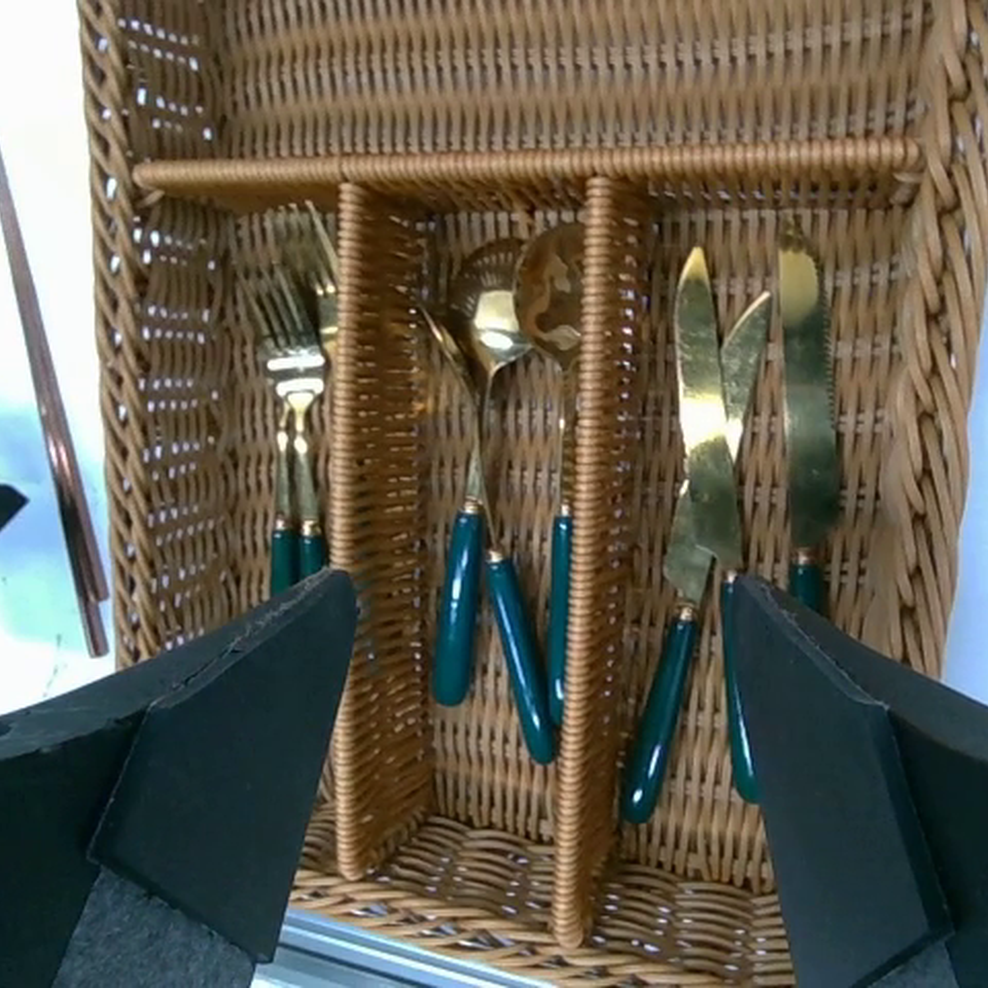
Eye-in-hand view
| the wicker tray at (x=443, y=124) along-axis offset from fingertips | 212 mm. |
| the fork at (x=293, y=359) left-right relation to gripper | Left. |
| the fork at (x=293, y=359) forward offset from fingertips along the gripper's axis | 170 mm. |
